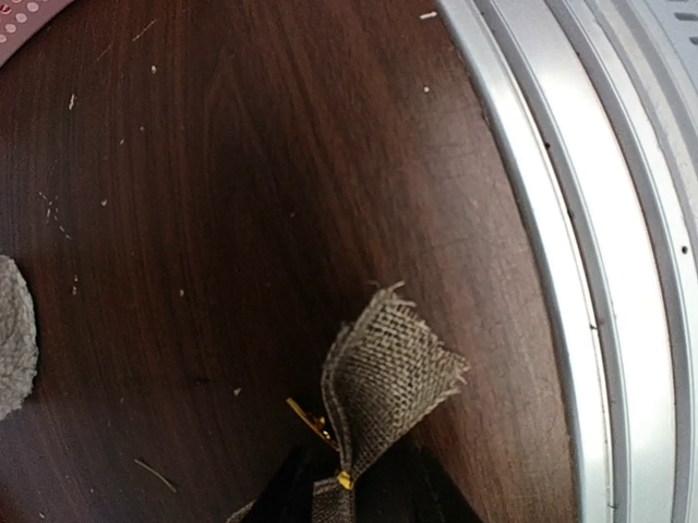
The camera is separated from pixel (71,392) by 14 cm.
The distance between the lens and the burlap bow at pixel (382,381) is 10 cm.
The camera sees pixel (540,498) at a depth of 10 cm.
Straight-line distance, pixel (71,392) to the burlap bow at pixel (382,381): 16 cm.
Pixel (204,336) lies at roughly 12 cm from the camera.
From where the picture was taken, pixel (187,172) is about 12 cm away.
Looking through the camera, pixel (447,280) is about 11 cm away.
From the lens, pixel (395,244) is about 11 cm away.
